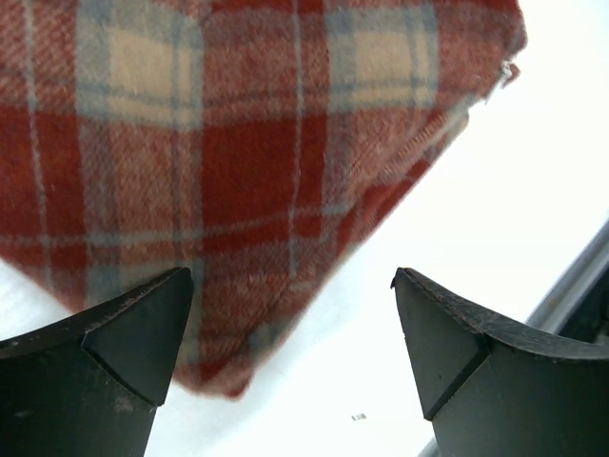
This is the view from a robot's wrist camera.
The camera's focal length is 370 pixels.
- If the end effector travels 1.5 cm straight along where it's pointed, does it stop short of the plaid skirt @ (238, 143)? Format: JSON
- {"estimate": true}
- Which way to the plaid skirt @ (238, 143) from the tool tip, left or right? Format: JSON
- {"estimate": "left"}
